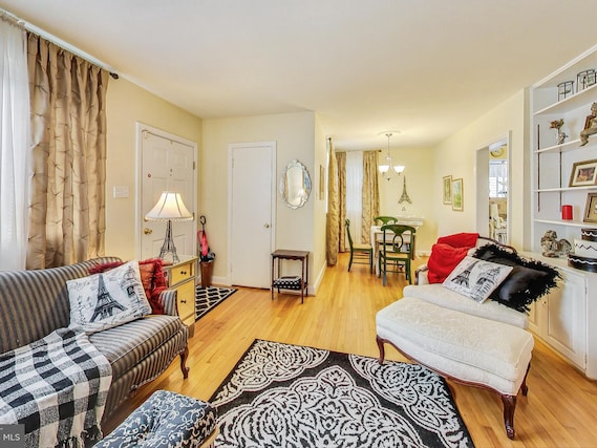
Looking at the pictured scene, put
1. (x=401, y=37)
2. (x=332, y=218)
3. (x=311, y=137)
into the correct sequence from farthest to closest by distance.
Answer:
(x=332, y=218) → (x=311, y=137) → (x=401, y=37)

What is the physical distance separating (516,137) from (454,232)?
2.32 meters

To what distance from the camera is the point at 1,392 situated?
43.0 inches

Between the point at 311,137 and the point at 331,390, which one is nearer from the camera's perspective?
the point at 331,390

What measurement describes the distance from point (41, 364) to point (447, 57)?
3467 mm

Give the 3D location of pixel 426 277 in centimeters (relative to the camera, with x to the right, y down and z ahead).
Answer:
(130, 55, 286)

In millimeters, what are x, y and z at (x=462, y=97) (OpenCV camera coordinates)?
(1920, -1493, 3306)

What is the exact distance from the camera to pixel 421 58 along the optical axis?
94.6 inches

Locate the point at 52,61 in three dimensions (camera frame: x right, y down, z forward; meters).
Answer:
(-1.87, -1.23, 2.00)

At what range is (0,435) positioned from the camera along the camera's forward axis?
3.19 ft

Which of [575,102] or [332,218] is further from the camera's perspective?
[332,218]

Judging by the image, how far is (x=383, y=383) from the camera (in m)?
1.95

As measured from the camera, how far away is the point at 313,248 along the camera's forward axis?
12.7ft

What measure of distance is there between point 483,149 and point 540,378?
3.13m

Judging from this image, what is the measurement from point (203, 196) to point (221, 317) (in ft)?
6.45

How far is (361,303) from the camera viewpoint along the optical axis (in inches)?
138

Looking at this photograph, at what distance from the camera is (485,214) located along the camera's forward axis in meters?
4.22

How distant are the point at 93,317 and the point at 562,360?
11.6ft

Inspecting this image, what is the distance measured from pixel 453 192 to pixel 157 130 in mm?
4944

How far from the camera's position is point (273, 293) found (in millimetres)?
3750

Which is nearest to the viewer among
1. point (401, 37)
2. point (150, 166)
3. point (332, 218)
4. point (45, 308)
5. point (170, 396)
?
point (170, 396)

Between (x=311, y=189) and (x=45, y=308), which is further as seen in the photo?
(x=311, y=189)

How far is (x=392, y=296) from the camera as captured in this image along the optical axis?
149 inches
